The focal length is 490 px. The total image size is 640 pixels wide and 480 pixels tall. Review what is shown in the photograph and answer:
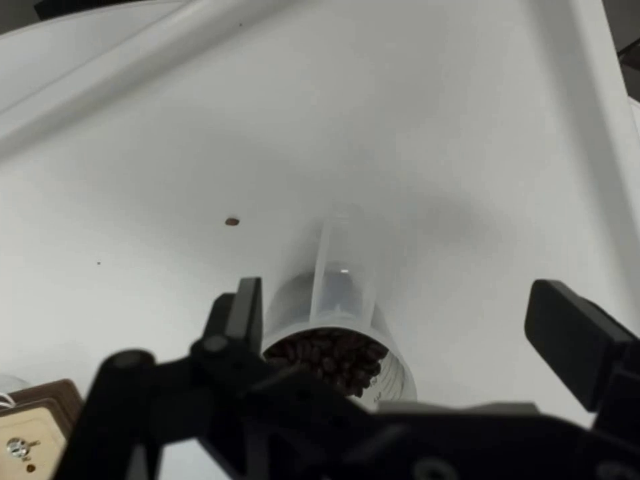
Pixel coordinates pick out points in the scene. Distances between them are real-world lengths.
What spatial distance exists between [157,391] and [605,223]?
0.929 ft

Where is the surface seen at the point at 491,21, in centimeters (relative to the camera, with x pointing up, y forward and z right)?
(11.6, 26.3, 9.0)

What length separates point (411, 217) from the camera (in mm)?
300

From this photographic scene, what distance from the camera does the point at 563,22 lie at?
25.0cm

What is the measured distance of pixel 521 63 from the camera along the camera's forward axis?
27.0 centimetres

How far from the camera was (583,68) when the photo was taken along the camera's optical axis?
9.97 inches

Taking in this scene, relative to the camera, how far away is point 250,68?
0.270m

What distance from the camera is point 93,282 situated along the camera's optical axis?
12.26 inches

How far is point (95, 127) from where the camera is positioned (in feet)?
0.914

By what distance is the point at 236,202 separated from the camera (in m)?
0.295

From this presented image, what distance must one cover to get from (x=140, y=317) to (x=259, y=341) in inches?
8.26

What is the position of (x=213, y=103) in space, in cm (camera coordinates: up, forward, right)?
(7.8, 27.6, -6.1)

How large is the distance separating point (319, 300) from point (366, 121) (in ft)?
0.358

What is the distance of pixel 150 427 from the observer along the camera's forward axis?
9.6 centimetres

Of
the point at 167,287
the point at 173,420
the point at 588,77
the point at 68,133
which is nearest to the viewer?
the point at 173,420

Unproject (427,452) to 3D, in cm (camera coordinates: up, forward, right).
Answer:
(-3.6, 8.3, 1.8)

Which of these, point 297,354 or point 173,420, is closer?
point 173,420

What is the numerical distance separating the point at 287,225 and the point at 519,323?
165mm

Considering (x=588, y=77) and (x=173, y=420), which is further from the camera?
(x=588, y=77)

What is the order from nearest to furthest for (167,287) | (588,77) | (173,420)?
(173,420) < (588,77) < (167,287)

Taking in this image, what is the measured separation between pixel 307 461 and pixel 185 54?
0.790 feet

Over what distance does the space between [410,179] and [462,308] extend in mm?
95

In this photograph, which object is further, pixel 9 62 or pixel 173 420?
pixel 9 62
